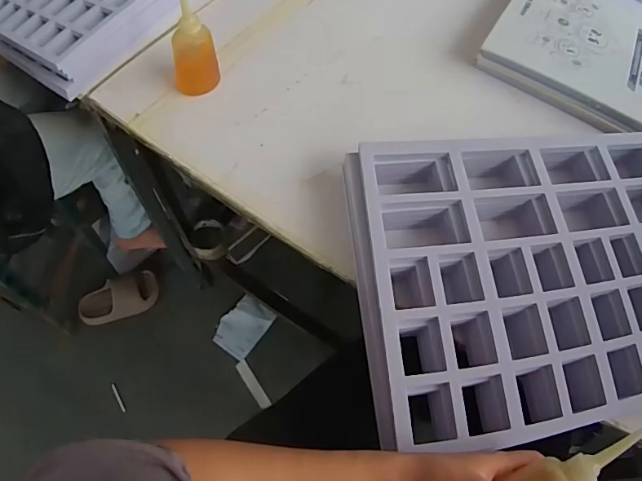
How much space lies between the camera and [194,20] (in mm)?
593

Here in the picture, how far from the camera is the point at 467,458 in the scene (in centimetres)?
35.8

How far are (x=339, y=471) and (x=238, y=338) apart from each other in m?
0.926

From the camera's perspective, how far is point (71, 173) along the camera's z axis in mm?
838

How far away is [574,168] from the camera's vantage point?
0.598 m

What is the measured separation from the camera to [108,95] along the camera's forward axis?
0.671 metres

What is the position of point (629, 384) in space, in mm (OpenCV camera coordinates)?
(305, 159, 424)

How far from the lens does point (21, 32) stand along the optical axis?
665 millimetres

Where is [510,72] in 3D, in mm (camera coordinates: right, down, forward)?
(286, -246, 685)

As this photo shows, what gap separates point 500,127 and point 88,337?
1.124 metres

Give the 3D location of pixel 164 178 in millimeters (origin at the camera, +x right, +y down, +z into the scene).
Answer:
(-308, -114, 945)

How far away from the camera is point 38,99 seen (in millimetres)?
954

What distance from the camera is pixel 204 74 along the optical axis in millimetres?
655

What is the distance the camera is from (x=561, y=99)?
0.661m
